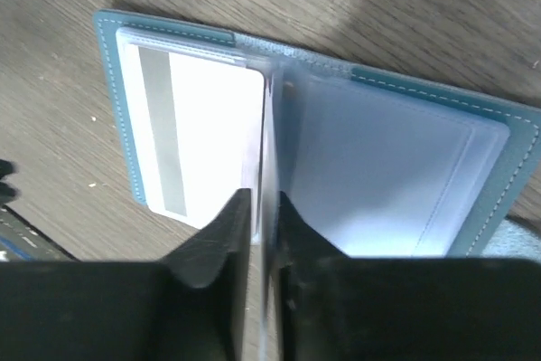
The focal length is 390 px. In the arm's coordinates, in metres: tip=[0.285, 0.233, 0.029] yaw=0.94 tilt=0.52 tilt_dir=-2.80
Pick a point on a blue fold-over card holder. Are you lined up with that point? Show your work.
Blue fold-over card holder: at (399, 155)
Spot straight below the gripper: (267, 186)
Error right in the picture ≈ 0.046 m
Error up in the picture ≈ 0.027 m
Picture right, in the arm's axes = (cos(yaw), sin(yaw)) = (cos(0.94), sin(0.94)) = (0.590, 0.808)
Picture up, in the arm's axes = (-sin(yaw), cos(yaw)) = (-0.808, 0.590)
Move = error right · picture right + error up · picture up = 0.046 · (0.590, 0.808) + 0.027 · (-0.808, 0.590) = (0.005, 0.053) m
New position = tip + move = (0.285, 0.233) + (0.005, 0.053) = (0.290, 0.286) m
Length of the move = √(0.005² + 0.053²) = 0.053 m
Lined up (within 0.02 m)? 0.053 ≥ 0.02, so no
